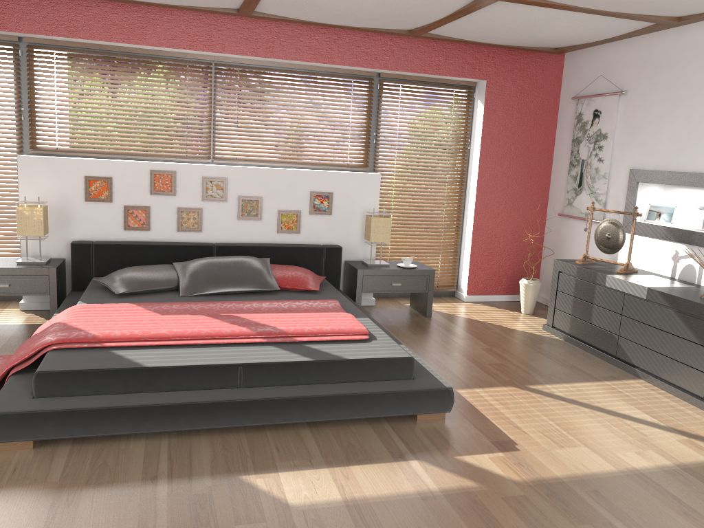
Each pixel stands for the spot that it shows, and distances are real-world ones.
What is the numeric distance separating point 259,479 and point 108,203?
3091 millimetres

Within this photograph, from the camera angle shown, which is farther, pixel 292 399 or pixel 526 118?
pixel 526 118

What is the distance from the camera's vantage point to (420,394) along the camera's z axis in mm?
3132

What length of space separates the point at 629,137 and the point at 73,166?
4432mm

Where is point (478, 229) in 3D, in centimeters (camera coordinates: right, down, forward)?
(122, -33, 589)

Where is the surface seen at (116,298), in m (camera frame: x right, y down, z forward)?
(-1.59, 0.23, 4.12)

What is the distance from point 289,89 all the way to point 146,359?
3106mm

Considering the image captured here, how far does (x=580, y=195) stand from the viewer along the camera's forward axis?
554 cm

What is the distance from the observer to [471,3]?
157 inches

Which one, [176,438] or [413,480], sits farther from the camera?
[176,438]

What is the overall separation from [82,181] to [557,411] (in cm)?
382

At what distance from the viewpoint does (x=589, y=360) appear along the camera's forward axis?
4375mm

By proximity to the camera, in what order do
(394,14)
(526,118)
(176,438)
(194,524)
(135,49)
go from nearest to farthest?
(194,524), (176,438), (394,14), (135,49), (526,118)

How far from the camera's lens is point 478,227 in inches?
232

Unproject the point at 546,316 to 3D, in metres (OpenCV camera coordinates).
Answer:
(1.79, 0.48, 5.58)

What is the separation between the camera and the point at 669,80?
4.58m

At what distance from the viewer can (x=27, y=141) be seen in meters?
4.87

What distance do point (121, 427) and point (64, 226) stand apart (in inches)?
102

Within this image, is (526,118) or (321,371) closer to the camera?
(321,371)

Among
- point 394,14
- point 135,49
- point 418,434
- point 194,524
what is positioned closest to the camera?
point 194,524

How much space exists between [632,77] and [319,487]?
420 centimetres

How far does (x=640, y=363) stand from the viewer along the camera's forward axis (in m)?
4.08

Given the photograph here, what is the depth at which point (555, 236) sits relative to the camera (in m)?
5.92
